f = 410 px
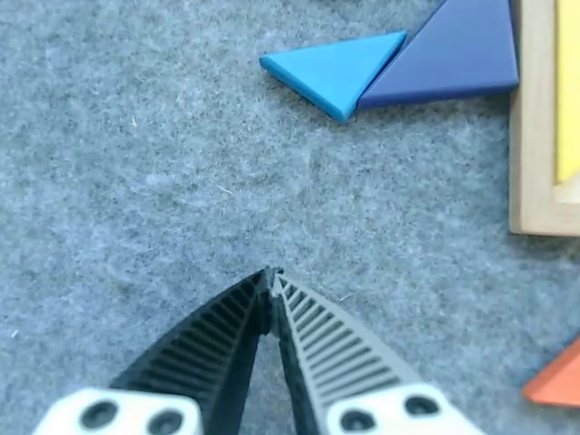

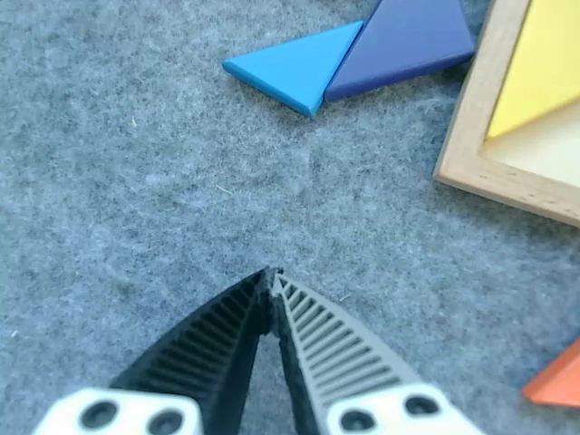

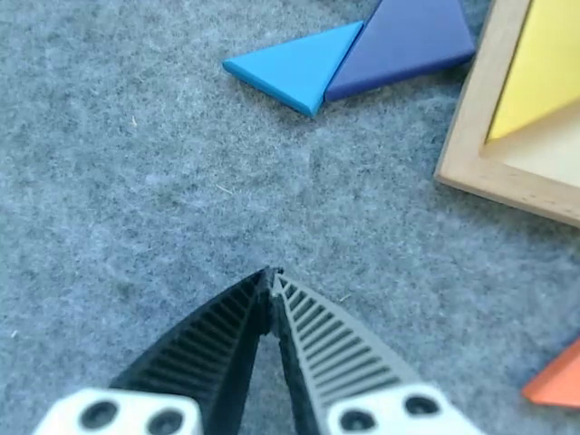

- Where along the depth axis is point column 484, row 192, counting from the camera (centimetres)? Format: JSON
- {"value_cm": 11.8}
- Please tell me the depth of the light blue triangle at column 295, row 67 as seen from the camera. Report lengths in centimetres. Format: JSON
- {"value_cm": 12.7}
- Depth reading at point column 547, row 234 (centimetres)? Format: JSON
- {"value_cm": 12.3}
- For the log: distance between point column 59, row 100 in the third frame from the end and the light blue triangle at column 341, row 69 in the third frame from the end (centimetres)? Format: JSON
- {"value_cm": 9.9}
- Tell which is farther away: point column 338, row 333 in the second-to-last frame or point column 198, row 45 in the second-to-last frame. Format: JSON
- {"value": "point column 198, row 45 in the second-to-last frame"}
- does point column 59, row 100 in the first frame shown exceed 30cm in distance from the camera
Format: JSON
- {"value": false}
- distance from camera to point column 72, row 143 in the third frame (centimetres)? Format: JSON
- {"value_cm": 14.4}
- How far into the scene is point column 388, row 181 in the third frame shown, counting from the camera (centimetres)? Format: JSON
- {"value_cm": 13.0}
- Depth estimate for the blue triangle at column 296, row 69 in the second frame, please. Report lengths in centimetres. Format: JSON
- {"value_cm": 12.7}
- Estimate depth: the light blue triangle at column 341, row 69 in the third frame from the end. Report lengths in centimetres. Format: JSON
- {"value_cm": 12.6}
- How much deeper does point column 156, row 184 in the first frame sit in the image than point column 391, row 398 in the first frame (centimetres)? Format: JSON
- {"value_cm": 6.5}
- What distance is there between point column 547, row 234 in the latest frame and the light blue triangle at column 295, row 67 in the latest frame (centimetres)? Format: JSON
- {"value_cm": 9.2}
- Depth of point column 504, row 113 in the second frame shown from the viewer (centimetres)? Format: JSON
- {"value_cm": 11.6}
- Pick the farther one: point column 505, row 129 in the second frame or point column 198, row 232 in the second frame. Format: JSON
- {"value": "point column 198, row 232 in the second frame"}
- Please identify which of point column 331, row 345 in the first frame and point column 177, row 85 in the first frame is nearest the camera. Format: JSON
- {"value": "point column 331, row 345 in the first frame"}
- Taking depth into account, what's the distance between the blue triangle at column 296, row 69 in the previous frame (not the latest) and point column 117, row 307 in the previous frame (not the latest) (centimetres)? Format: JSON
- {"value_cm": 9.8}
